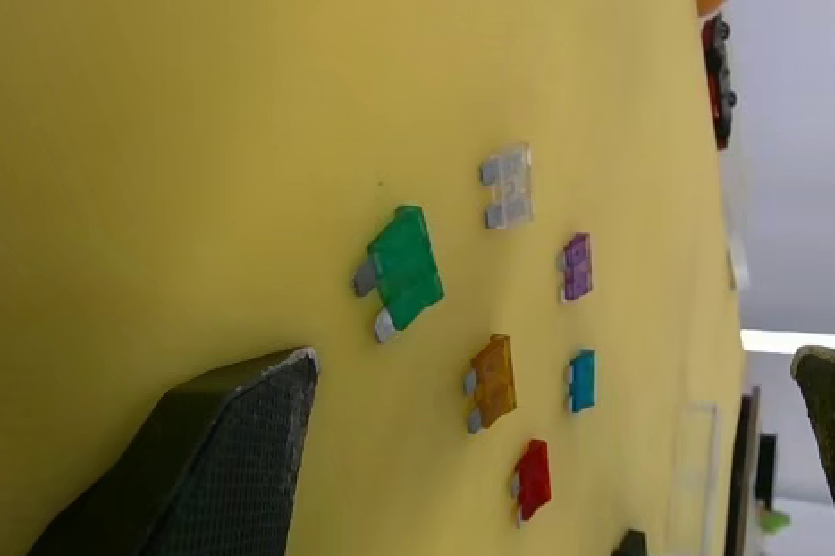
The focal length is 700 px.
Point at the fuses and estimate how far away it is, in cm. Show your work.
Location: (490, 378)
Edges: (484, 345), (493, 423)
Size in the image = √((493 − 484)² + (423 − 345)²) = 79 px
True size ≈ 1.9 cm
Distance = focal length × true size / size in the image = 700 × 1.9 / 79 = 16.8 cm
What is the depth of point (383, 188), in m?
0.121
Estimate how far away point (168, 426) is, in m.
0.067
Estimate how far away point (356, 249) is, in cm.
11.5
